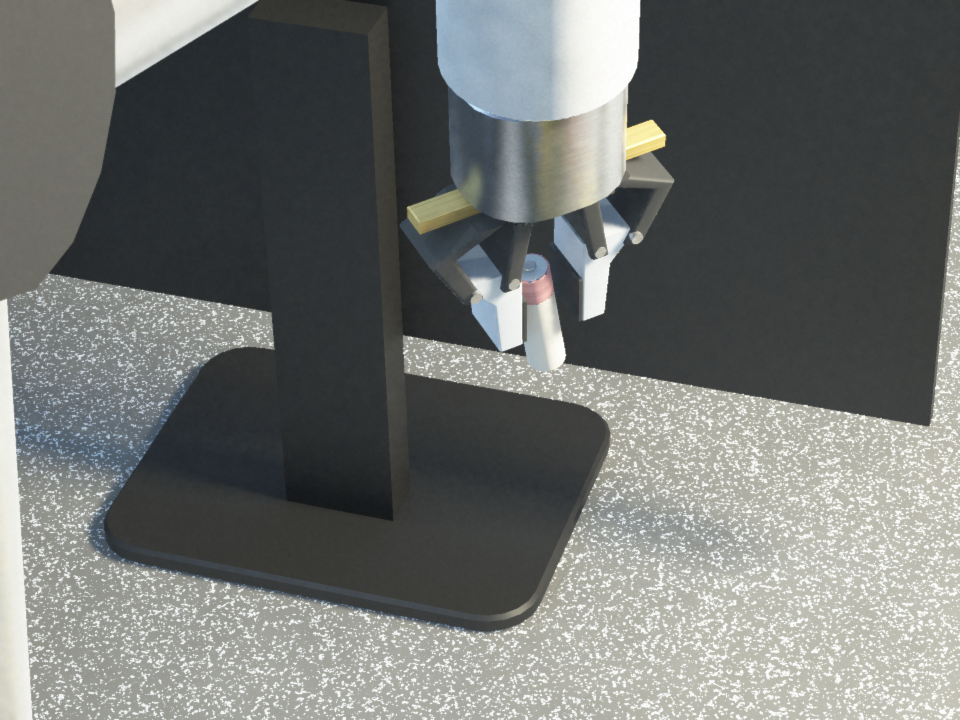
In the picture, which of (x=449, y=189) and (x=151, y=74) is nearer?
(x=449, y=189)

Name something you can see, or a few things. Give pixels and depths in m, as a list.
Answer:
- battery (541,316): 1.014 m

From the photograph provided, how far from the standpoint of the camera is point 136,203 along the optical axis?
1.32m

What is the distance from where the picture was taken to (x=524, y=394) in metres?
1.43

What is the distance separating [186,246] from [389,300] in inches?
4.29

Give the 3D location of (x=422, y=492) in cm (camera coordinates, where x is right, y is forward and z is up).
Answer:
(-2.8, 136.7, -6.5)

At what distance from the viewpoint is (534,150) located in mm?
928

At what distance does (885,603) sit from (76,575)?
0.38 m

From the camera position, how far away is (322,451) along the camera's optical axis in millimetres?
1338

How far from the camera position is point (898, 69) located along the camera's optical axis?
1.15 m

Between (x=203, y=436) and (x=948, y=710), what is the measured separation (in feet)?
1.31

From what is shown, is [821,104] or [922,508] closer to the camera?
[821,104]

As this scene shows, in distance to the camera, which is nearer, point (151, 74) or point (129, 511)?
point (151, 74)

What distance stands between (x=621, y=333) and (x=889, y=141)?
0.553 feet

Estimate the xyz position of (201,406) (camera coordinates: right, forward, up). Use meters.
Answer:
(-0.142, 1.426, -0.024)

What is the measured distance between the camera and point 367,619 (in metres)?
1.31

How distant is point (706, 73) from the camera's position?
1.18 m

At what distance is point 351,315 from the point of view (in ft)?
4.21
